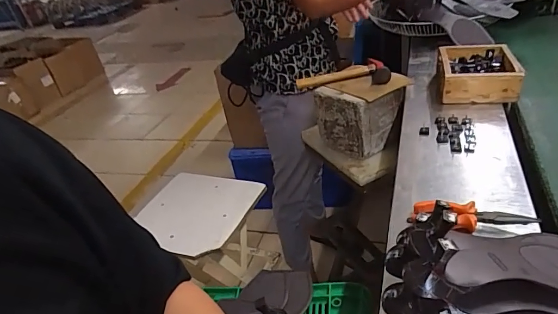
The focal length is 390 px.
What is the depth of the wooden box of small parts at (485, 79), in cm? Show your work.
Edges: (437, 74), (524, 74)
True size across the line of sight ≈ 19.5 cm
Size in the image = 524 - 437 = 87 px
Distance = focal length * true size / size in the image = 390 * 19.5 / 87 = 87.4 cm
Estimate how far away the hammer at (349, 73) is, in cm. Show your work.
Edges: (296, 81), (391, 74)
True size across the line of sight ≈ 22.1 cm
Size in the image = sqrt((391 - 296)^2 + (81 - 74)^2) = 95 px
Distance = focal length * true size / size in the image = 390 * 22.1 / 95 = 90.7 cm
